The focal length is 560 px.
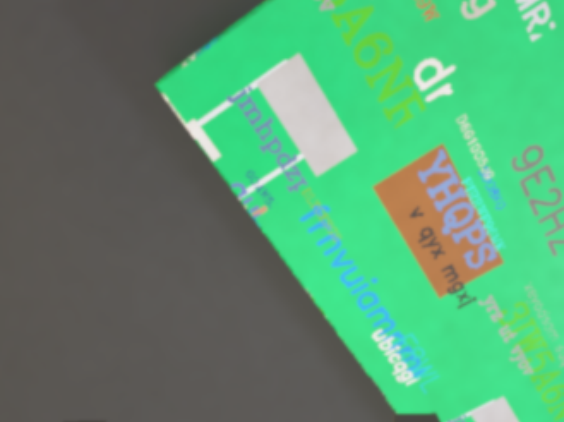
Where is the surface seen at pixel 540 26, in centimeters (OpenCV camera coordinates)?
(8.2, -5.8, 18.7)

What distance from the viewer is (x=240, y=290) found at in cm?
24.7

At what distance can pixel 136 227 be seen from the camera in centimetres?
23.5

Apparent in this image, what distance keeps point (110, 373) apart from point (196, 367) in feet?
0.134

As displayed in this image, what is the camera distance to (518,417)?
24.4 cm

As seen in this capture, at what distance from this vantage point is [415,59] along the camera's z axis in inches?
7.44

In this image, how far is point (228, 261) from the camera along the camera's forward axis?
0.242 m

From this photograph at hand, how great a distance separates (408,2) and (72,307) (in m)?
0.182

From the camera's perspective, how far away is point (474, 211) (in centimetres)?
20.8

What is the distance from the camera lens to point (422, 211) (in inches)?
8.17

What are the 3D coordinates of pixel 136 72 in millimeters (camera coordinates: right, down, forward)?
(-53, -49, 214)

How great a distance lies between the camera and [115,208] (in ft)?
0.761
